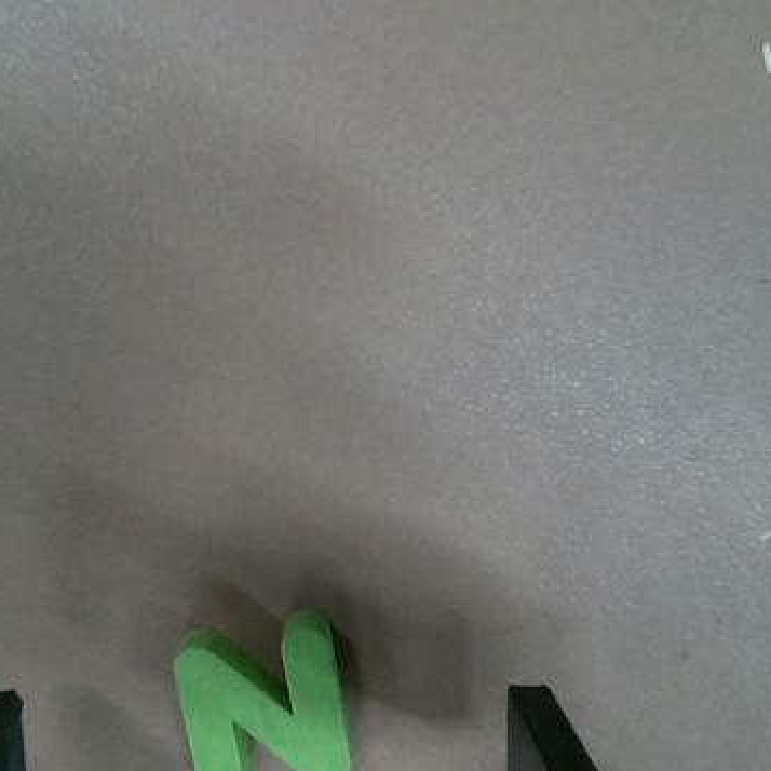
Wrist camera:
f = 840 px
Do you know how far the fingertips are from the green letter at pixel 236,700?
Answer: 10 mm
